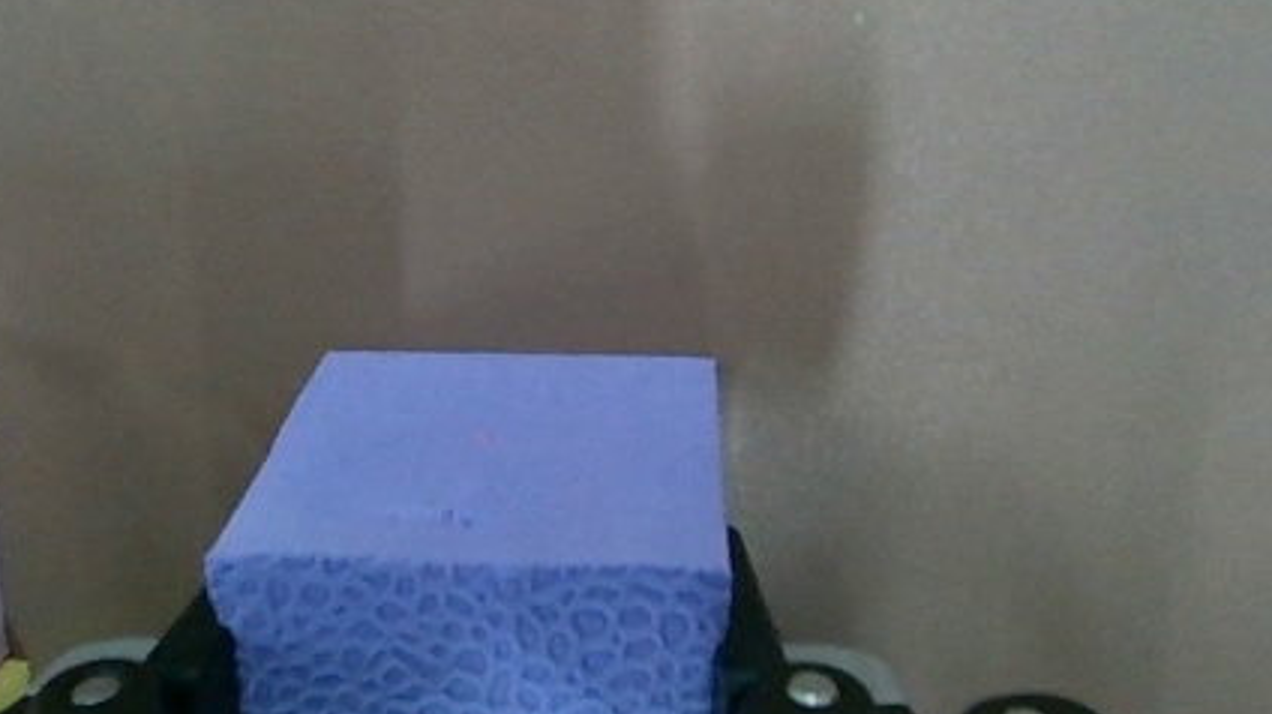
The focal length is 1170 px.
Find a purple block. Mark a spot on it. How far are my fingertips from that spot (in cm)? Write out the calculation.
Where the fingertips would meet: pixel (491, 626), depth ≈ 16.4 cm
Purple block: pixel (472, 556), depth ≈ 12.2 cm
Forward = object depth − fingertip depth = 12.2 − 16.4 = -4.2 cm
Right of the fingertips ≈ 0.1 cm
Down from the fingertips ≈ -2.3 cm
Distance = √(forward² + right² + down²) = √((-4.2)² + 0.1² + (-2.3)²) = 4.8 cm
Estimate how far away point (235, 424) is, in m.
0.186
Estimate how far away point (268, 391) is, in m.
0.184
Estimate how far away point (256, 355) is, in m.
0.183
